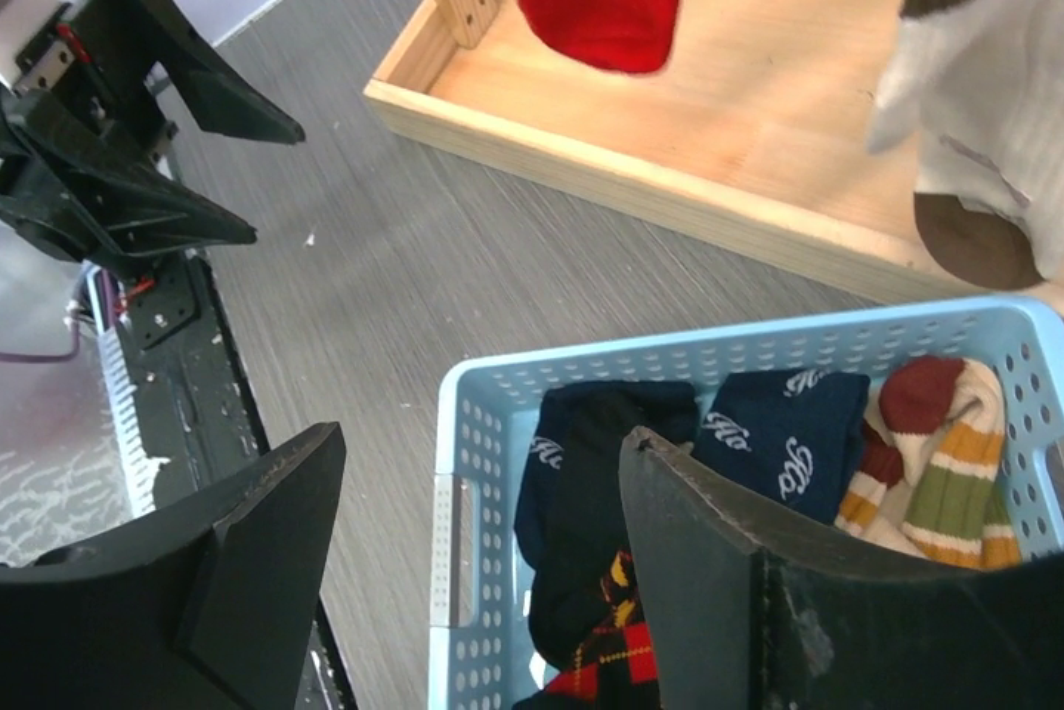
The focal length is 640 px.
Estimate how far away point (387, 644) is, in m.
0.418
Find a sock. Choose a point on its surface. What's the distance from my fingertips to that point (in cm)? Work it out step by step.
Where the fingertips would meet: at (475, 440), depth ≈ 14.9 cm
Sock: at (781, 432), depth ≈ 33.3 cm
Ahead = object depth - fingertip depth = 33.3 - 14.9 = 18.4 cm
Right of the fingertips ≈ 15.6 cm
Down from the fingertips ≈ 1.8 cm
Distance = √(ahead² + right² + down²) = √(18.4² + 15.6² + 1.8²) = 24.2 cm
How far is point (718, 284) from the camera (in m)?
0.419
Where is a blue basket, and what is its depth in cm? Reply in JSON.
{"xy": [1004, 332], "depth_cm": 29.4}
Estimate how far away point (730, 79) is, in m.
0.461
